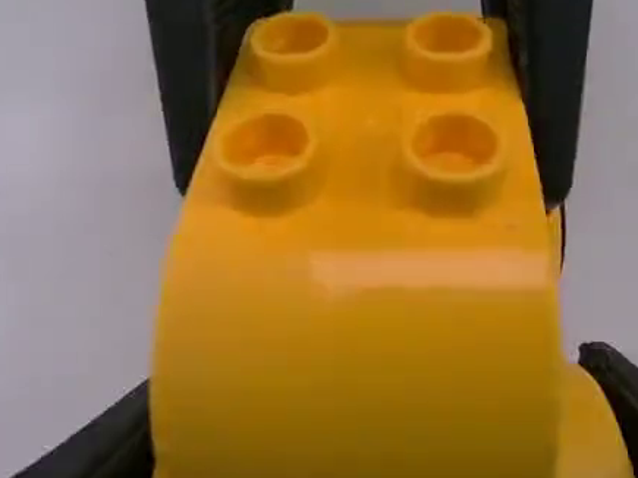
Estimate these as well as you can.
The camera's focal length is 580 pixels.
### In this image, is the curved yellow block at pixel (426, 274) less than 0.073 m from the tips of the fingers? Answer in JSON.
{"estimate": true}

